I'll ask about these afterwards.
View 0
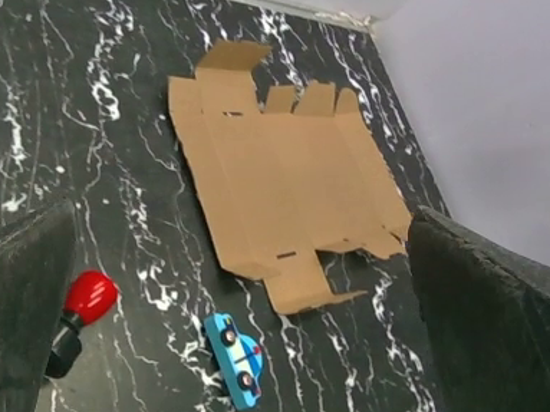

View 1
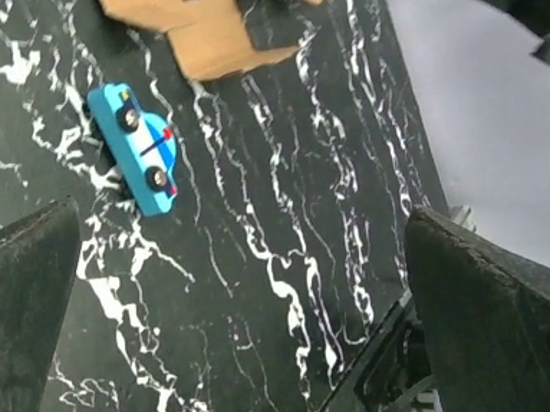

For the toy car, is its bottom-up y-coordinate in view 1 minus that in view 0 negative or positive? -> Positive.
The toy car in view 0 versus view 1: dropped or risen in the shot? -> Dropped.
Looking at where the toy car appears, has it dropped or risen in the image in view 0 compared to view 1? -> Dropped.
